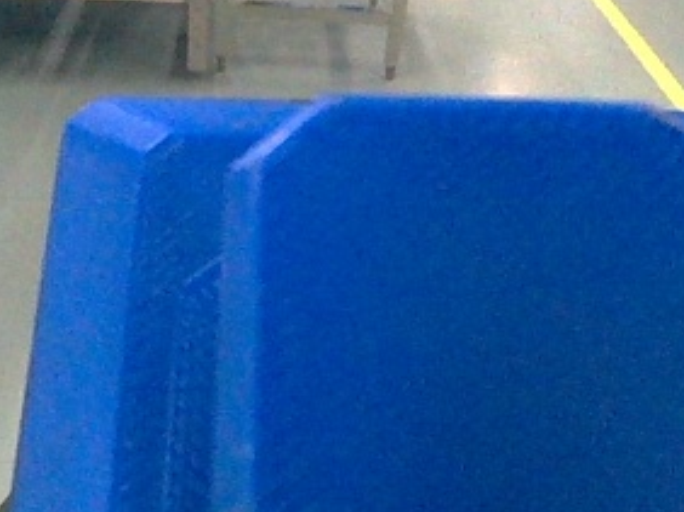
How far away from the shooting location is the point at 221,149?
2.65 inches

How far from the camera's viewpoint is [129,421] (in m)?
0.06

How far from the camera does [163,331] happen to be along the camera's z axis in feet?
0.21

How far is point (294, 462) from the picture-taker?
0.06 metres
